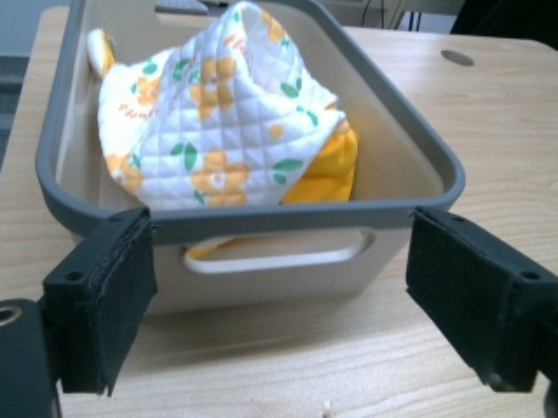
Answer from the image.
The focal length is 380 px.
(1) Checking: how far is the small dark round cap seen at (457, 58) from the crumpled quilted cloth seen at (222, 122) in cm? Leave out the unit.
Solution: 50.6
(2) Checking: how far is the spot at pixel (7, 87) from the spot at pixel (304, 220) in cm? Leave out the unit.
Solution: 146.6
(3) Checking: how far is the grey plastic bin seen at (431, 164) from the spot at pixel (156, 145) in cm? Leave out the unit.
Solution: 14.5
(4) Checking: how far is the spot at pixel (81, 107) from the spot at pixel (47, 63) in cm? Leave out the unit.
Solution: 19.0
